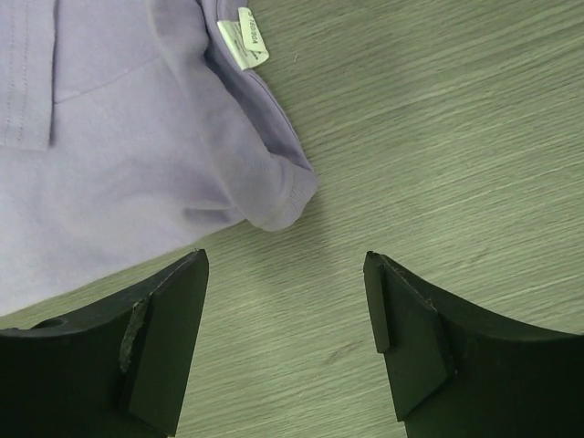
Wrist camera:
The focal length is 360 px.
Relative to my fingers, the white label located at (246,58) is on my left.
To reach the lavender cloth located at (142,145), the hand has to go left.
